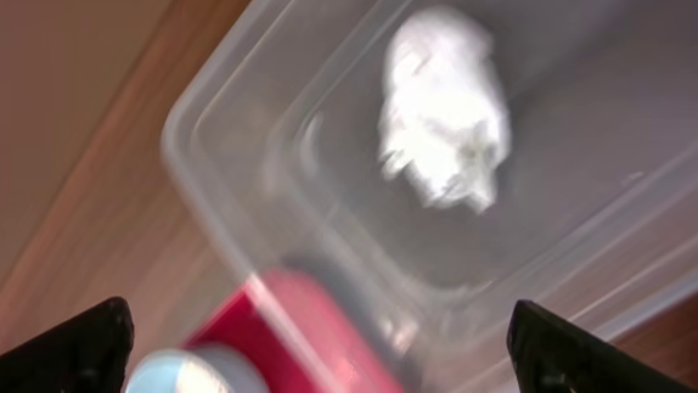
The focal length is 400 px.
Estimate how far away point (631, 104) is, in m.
0.202
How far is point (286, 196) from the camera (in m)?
0.284
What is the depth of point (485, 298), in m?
0.232
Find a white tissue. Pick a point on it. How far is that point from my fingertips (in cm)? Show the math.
Where the fingertips would meet: at (319, 318), depth ≈ 9.5 cm
White tissue: at (443, 127), depth ≈ 21.4 cm
Ahead = object depth - fingertip depth = 21.4 - 9.5 = 11.9 cm
Right of the fingertips ≈ 6.7 cm
Down from the fingertips ≈ -6.0 cm
Distance = √(ahead² + right² + down²) = √(11.9² + 6.7² + (-6.0)²) = 14.9 cm
